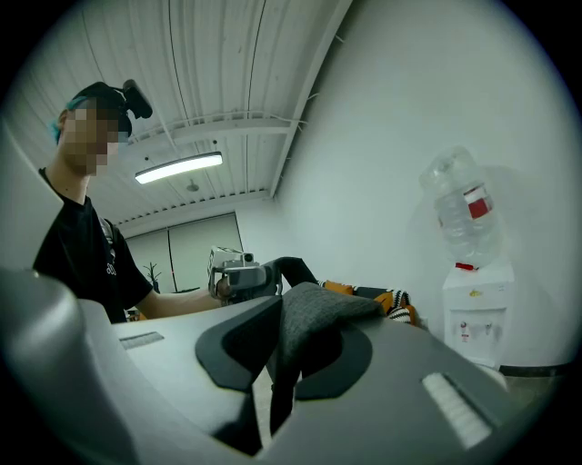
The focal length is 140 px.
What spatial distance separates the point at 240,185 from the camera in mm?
2888

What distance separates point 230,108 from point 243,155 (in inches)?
34.05

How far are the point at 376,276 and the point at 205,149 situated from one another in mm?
2631

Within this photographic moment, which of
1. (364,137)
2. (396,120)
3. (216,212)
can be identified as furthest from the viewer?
(216,212)

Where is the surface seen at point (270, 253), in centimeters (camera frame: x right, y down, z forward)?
(-40.8, 52.7, 298.7)

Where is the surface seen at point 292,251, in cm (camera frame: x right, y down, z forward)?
(7.5, 47.3, 304.1)

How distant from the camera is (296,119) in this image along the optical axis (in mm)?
1471

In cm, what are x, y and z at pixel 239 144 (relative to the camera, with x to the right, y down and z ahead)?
(-75.5, -130.8, 184.0)

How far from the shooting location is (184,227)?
9.469 feet

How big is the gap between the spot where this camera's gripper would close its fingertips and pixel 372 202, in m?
1.15

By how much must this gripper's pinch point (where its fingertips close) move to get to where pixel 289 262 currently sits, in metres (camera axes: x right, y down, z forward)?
(0.008, -0.006, 0.090)

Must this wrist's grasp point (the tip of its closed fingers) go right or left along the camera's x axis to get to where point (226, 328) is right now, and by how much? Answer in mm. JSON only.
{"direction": "left", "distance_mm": 22}

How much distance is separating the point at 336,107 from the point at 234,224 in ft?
9.89

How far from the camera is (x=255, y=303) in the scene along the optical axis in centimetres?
8.9

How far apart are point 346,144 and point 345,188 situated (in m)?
0.41

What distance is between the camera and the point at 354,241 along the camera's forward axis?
50.23 inches

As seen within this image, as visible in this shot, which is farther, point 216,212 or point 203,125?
point 216,212

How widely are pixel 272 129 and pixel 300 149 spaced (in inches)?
19.64

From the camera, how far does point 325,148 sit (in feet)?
4.48

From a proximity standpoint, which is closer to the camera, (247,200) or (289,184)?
(289,184)

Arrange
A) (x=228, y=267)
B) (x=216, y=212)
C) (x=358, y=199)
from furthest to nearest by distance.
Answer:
(x=216, y=212) > (x=358, y=199) > (x=228, y=267)

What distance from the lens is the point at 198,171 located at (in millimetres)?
2023

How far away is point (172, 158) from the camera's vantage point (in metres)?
1.53

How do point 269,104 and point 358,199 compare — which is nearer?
point 358,199

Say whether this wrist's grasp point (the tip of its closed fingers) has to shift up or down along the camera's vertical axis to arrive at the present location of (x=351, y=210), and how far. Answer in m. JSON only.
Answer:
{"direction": "up", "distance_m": 0.242}

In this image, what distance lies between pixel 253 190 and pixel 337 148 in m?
2.44

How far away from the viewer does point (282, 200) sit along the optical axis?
302.4cm
